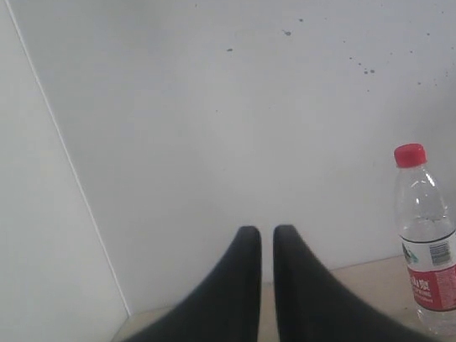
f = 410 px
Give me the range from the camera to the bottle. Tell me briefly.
Depth: 0.475 m.
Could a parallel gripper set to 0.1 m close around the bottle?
yes
